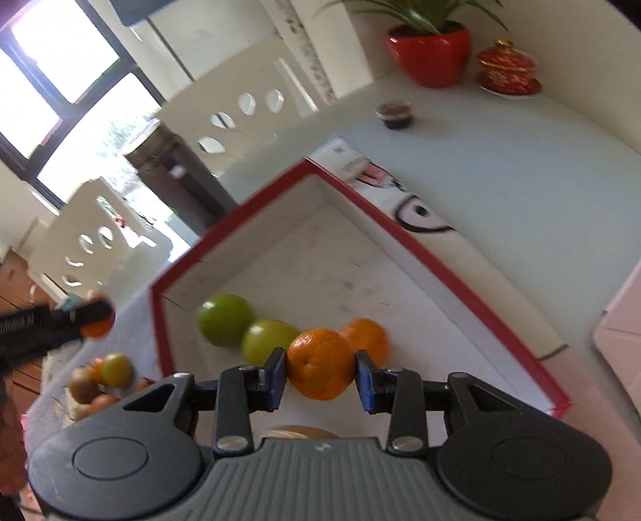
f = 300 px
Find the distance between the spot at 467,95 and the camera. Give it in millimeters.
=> 383 millimeters
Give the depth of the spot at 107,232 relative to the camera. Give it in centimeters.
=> 58.3 centimeters
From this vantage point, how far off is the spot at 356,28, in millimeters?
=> 411 millimeters
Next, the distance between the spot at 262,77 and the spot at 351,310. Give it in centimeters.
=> 57.0 centimeters
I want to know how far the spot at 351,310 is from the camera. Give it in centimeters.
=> 25.3 centimeters
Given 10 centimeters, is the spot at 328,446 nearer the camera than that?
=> yes
